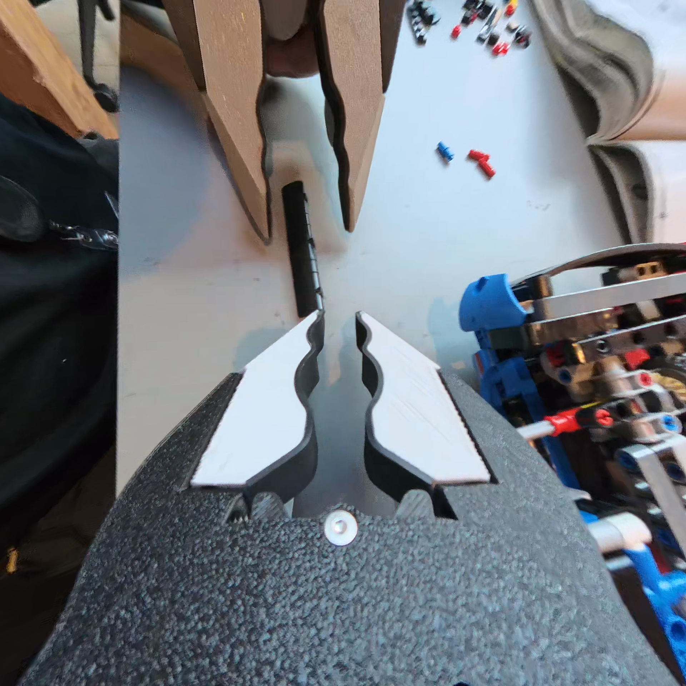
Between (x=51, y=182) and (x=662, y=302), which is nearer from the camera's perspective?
(x=662, y=302)

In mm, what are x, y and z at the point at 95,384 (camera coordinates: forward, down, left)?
(170, 25, 146)

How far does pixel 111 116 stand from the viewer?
3.259 ft

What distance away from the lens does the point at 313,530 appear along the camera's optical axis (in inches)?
2.00

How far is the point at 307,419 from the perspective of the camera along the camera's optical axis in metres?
0.078

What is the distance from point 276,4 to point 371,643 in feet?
0.740

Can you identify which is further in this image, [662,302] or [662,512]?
[662,302]

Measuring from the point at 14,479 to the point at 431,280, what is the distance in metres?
0.249

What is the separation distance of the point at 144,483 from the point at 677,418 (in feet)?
0.598

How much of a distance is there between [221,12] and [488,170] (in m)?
0.180

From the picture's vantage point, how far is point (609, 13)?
216mm

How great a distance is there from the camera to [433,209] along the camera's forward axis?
0.197 metres

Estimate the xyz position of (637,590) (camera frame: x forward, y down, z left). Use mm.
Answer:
(82, 70, -83)

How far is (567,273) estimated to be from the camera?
19.6 cm

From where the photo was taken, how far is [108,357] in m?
0.174

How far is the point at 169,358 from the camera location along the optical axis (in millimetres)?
149

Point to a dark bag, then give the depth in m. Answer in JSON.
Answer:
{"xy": [55, 297], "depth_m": 0.144}

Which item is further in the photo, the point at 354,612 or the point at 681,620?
the point at 681,620

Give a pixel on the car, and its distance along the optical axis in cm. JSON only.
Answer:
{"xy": [593, 371], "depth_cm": 11.4}
